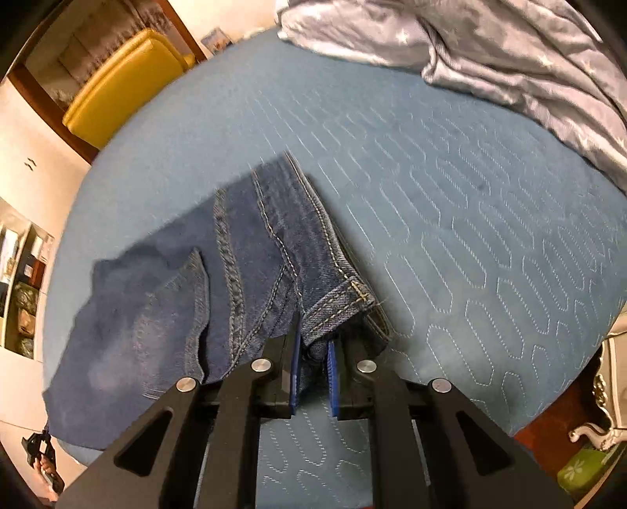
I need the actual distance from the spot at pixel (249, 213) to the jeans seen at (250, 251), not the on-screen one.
3.6 cm
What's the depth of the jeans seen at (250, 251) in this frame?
18.8 cm
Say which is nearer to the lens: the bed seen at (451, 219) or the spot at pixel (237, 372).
the spot at pixel (237, 372)
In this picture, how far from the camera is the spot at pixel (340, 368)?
7.8 cm
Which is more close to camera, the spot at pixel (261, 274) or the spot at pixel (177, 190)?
the spot at pixel (261, 274)
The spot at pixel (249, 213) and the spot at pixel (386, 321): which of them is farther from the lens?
the spot at pixel (249, 213)
